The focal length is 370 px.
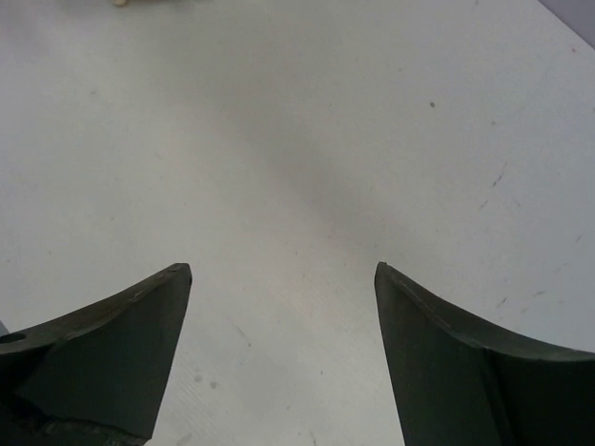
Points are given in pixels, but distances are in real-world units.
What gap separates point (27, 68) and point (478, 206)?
20.08 inches

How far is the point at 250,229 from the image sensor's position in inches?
14.84

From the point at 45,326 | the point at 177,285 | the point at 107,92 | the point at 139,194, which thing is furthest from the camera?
the point at 107,92

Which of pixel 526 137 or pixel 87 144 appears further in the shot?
pixel 526 137

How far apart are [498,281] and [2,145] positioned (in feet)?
1.735

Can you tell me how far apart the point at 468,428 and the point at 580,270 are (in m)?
0.416

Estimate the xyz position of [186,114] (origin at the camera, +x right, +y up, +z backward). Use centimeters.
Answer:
(-12.0, 11.6, -40.3)

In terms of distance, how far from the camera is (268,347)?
350 millimetres

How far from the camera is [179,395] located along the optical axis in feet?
1.096

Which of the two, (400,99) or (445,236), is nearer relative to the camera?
(445,236)

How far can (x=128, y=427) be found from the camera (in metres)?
0.094

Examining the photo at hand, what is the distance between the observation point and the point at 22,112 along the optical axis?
391mm

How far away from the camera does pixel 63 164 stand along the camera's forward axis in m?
0.380

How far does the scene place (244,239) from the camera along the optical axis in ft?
1.227

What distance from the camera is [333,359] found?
351mm

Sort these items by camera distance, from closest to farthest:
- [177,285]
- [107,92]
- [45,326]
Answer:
[45,326], [177,285], [107,92]

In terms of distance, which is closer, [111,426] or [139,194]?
[111,426]

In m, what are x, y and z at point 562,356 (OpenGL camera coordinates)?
(0.043, -0.022, -0.060)

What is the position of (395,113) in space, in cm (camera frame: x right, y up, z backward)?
(11.0, 12.3, -42.1)

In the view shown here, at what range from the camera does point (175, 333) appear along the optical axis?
0.132 m

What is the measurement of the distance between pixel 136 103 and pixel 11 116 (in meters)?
0.128

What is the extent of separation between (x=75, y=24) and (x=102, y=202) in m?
0.216

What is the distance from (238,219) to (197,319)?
4.13 inches
